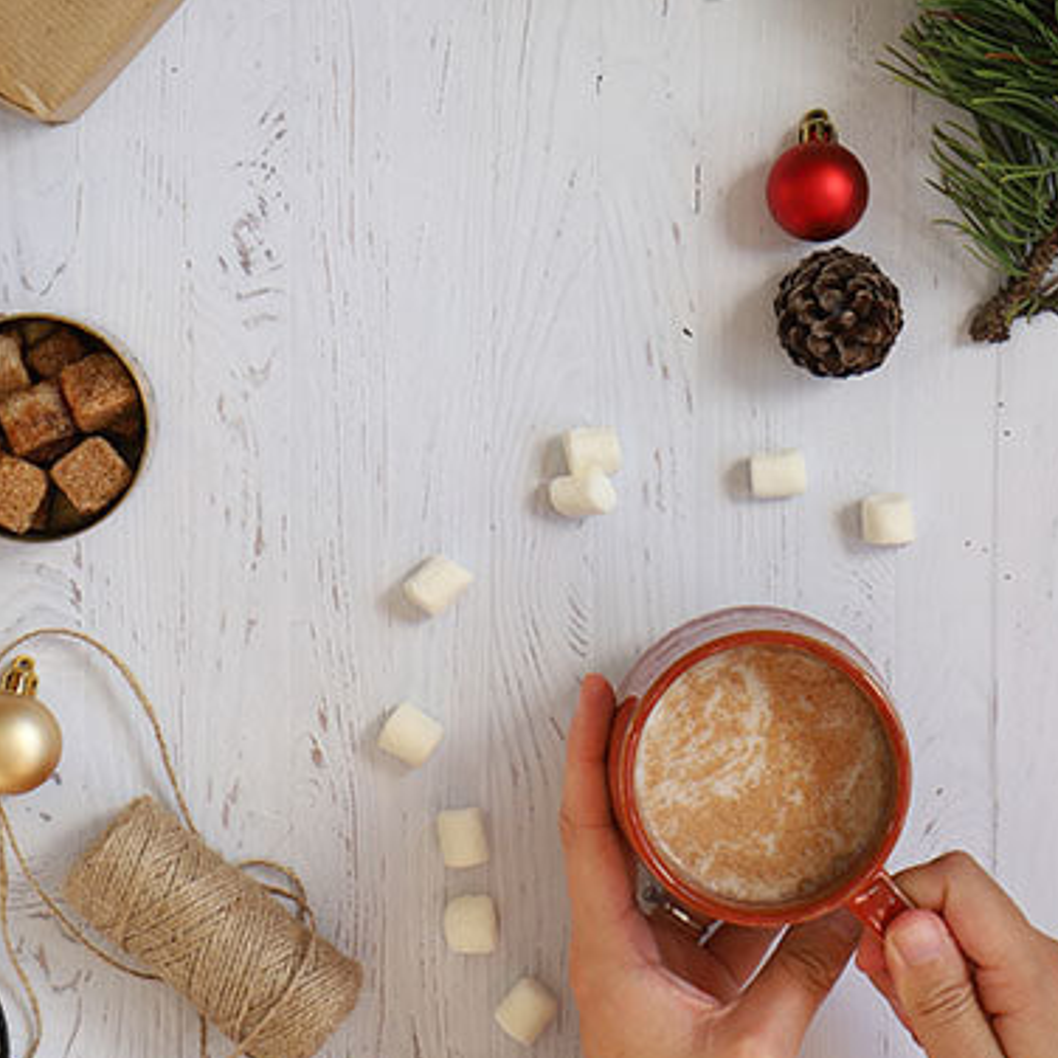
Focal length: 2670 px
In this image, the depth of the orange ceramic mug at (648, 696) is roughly 32.0 inches.
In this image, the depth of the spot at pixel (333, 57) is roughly 34.9 inches.
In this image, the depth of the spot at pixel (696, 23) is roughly 34.9 inches.
